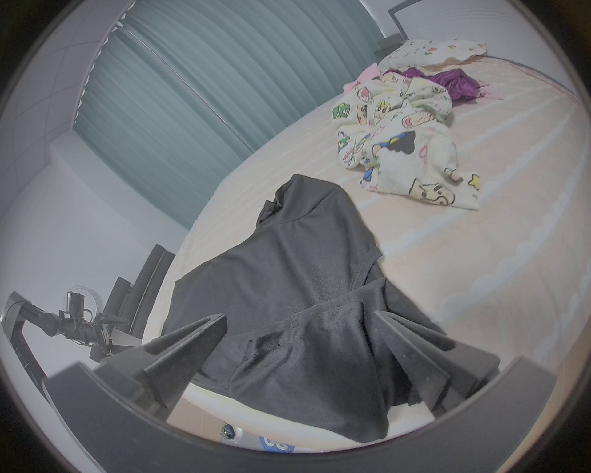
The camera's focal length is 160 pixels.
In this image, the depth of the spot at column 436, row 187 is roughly 13.2 cm.
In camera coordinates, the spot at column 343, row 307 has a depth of 11.5 cm.
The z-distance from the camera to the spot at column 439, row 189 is 12.9 cm.
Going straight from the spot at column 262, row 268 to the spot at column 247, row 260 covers 5.3 cm.
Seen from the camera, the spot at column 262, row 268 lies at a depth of 24.2 cm.
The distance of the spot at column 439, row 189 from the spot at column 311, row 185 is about 20.9 cm.
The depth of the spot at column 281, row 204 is 32.1 cm.
